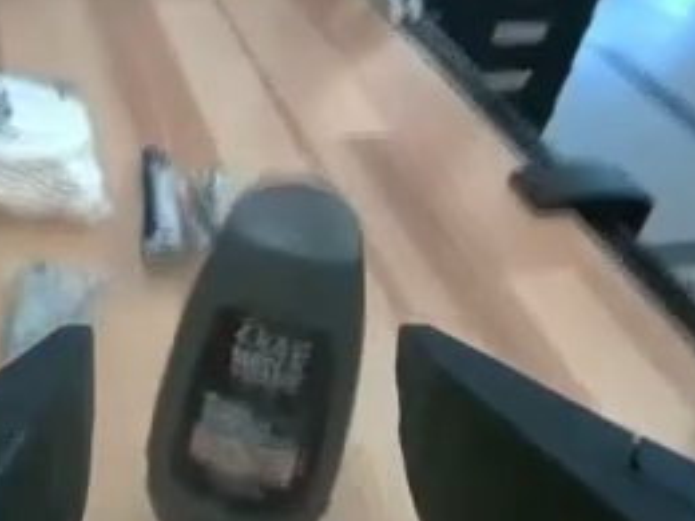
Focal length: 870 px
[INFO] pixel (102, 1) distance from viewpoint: 48 centimeters.
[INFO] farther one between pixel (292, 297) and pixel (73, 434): Pixel (292, 297).
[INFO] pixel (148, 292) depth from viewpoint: 31 centimeters.
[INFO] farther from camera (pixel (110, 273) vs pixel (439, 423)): Pixel (110, 273).
